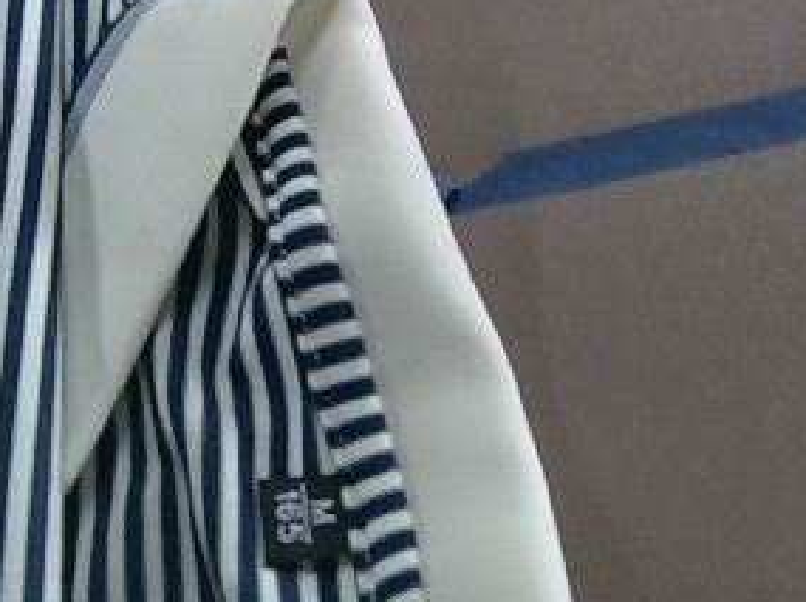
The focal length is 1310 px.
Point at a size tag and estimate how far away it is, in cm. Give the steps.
Position in the image: (301, 510)
Edge pixels: (304, 479), (304, 566)
Span in the image = 566 - 479 = 87 px
Real span ≈ 1.3 cm
Distance from the camera = focal length × real span / span in the image = 1310 × 1.3 / 87 = 19.6 cm
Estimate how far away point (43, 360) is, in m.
0.207
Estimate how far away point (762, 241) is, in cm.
21.6
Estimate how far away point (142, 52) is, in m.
0.219
